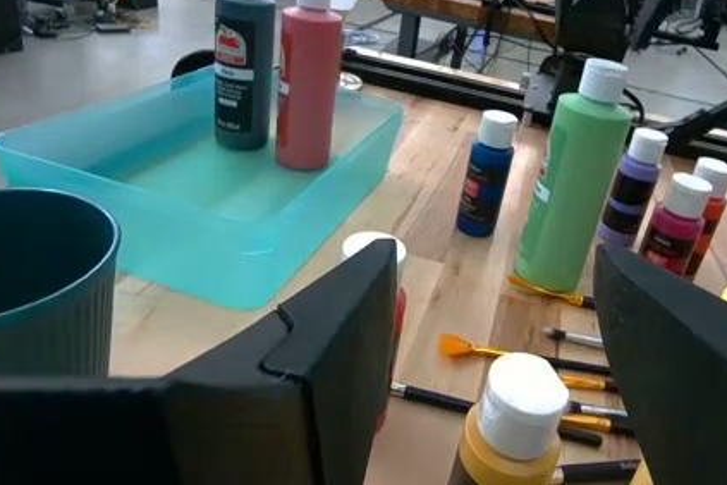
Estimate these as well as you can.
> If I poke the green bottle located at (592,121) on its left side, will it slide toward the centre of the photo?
no
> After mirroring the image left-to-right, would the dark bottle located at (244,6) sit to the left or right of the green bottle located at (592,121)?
right
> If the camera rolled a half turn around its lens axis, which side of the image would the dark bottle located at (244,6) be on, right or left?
right
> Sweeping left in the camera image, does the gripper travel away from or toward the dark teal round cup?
toward
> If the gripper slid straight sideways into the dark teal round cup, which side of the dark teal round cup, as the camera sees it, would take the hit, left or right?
right
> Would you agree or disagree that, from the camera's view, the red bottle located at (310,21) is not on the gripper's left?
disagree
